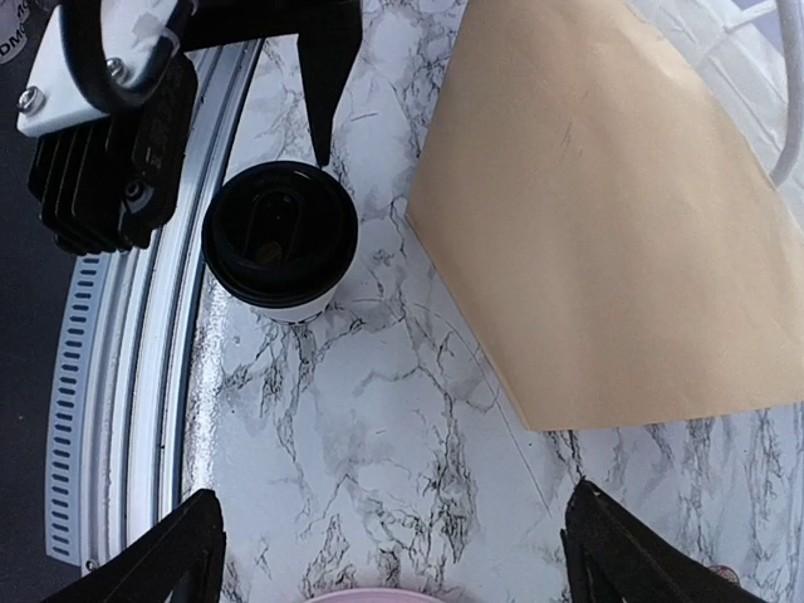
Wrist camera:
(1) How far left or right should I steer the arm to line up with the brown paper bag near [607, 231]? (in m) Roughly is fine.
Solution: Something like 0.09 meters to the right.
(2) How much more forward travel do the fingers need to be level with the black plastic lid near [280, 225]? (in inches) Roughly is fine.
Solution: The black plastic lid near [280, 225]: 6 inches.
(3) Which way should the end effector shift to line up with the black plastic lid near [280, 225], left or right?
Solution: Left, that's it.
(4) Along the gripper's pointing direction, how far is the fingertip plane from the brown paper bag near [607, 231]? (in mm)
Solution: Looks like 94 millimeters.
